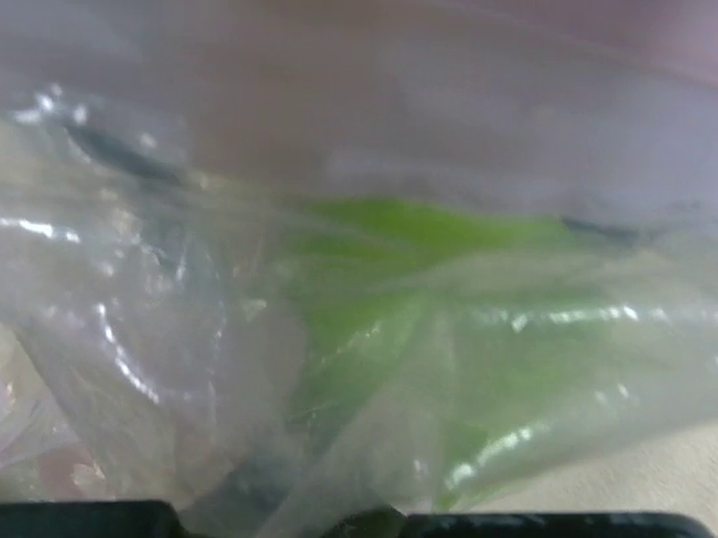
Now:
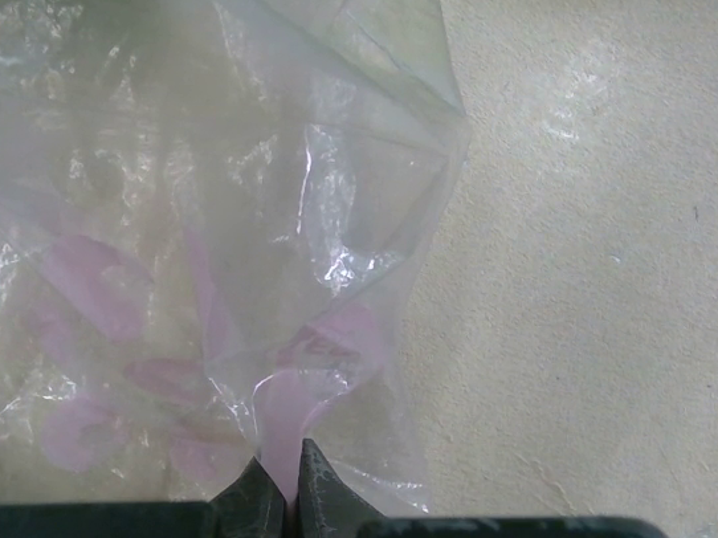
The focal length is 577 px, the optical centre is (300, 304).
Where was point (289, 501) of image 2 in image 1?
on the gripper
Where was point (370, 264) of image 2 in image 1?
hidden
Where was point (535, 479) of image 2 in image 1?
out of view
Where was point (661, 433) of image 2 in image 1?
out of view
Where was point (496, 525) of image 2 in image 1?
on the gripper
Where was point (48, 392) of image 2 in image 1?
out of view
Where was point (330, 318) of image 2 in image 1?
out of view
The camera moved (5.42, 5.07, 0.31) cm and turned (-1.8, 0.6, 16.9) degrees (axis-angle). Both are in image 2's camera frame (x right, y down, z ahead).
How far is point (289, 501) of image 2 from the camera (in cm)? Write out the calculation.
Match in image 1: it moves with the camera, so can't triangulate
Depth ≈ 9.8 cm
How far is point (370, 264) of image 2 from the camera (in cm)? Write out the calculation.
Match in image 1: hidden, so can't triangulate
Depth ≈ 17.6 cm
